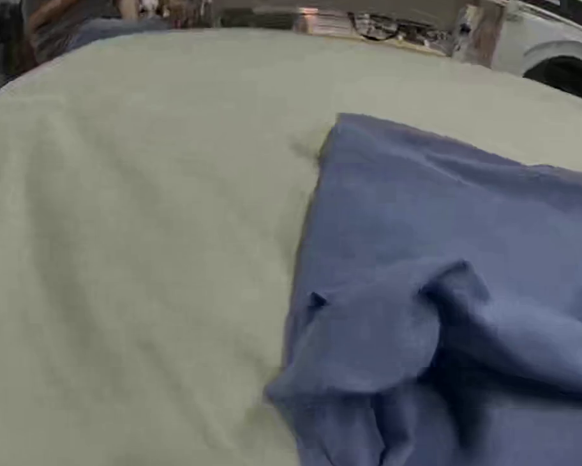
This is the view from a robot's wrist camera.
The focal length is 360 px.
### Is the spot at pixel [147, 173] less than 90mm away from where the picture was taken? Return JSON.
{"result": false}

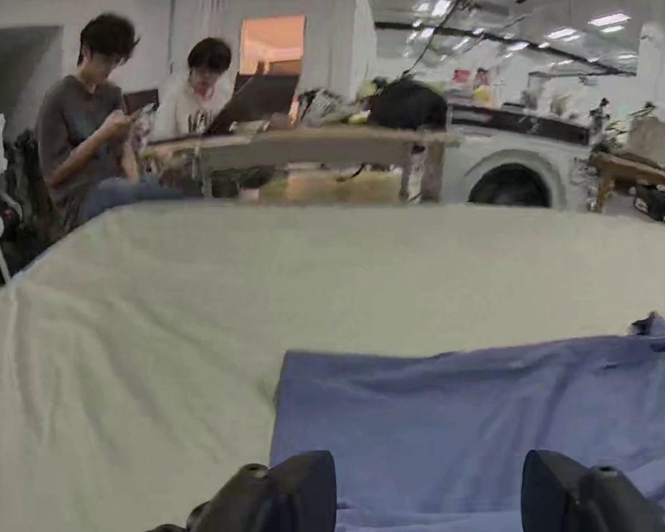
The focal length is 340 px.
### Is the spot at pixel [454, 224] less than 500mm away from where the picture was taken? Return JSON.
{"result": false}

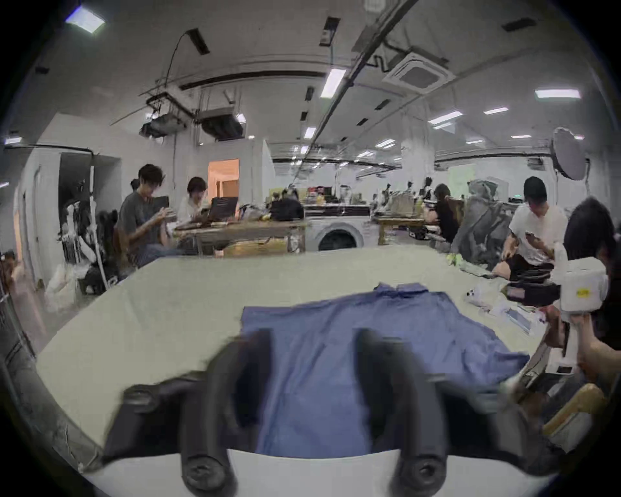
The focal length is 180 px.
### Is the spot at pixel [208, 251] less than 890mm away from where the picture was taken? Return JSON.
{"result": false}

